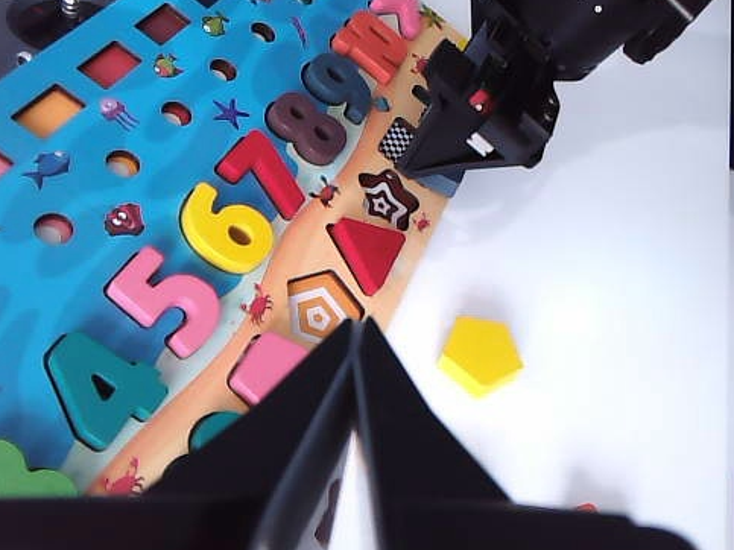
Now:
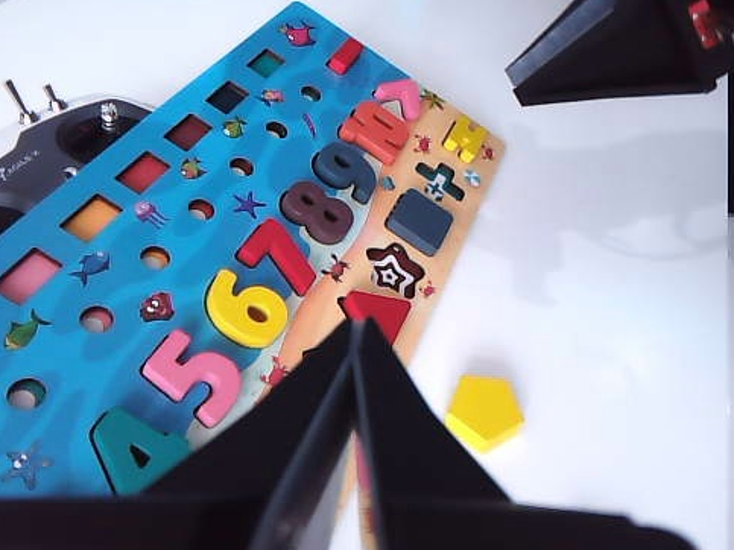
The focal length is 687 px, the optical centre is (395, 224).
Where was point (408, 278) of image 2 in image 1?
[400, 209]
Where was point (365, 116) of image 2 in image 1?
[361, 27]
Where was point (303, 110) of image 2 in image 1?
[292, 12]
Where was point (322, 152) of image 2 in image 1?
[314, 63]
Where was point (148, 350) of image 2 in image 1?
[113, 267]
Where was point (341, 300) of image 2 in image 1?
[330, 227]
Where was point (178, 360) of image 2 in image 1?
[149, 282]
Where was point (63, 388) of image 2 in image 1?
[12, 305]
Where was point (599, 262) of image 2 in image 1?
[599, 205]
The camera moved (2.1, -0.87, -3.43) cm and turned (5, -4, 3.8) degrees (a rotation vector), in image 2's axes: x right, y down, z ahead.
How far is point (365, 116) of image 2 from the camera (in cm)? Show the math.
Match in image 1: (361, 27)
Lens distortion: small
With the camera's turn undone = (361, 27) rotated by (-5, 4, -3.8) degrees = (398, 92)
Parallax in x = 398 - 365 = 33 px
Pixels from centre = 398 - 395 = 3 px
Depth = (focal length × move right - pixels from centre × move ahead) / parallax = (687 × 2.1 - 3 × (-3.43)) / 33 = (1442.7 - (-10.29)) / 33 = 1452.99 / 33 = 44.0 cm
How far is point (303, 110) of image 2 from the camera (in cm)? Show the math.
Match in image 1: (292, 12)
Lens distortion: small
With the camera's turn undone = (292, 12) rotated by (-5, 4, -3.8) degrees = (331, 83)
Parallax in x = 331 - 303 = 28 px
Pixels from centre = 331 - 395 = -64 px
Depth = (focal length × move right - pixels from centre × move ahead) / parallax = (687 × 2.1 - (-64) × (-3.43)) / 28 = (1442.7 - 219.52) / 28 = 1223.18 / 28 = 43.7 cm
